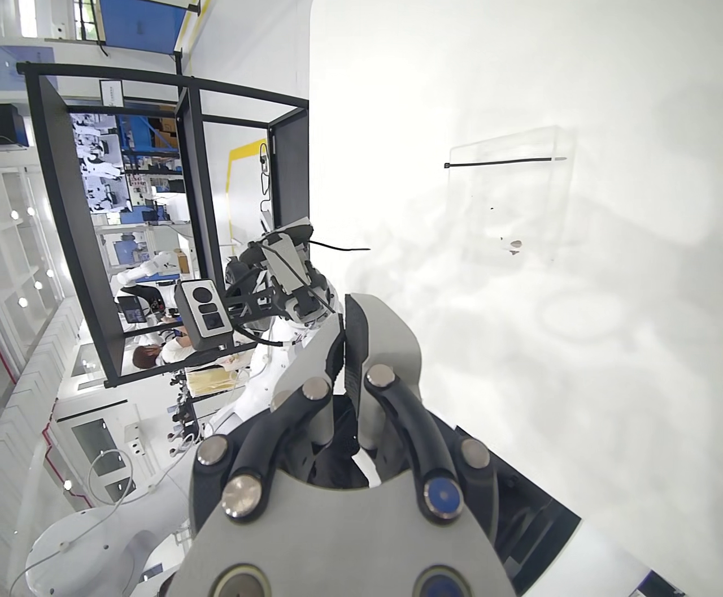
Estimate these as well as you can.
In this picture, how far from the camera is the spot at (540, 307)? 25 cm
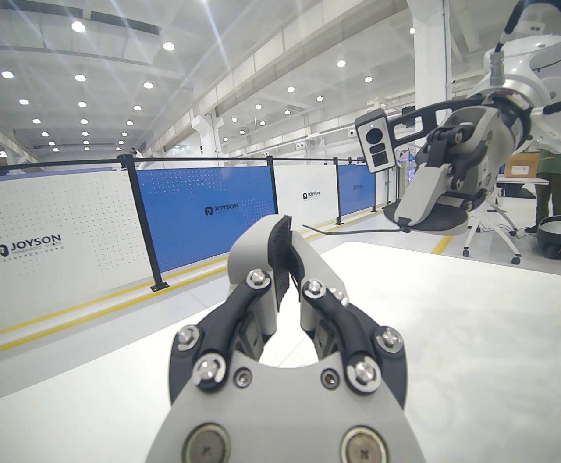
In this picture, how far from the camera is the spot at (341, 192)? 349 cm
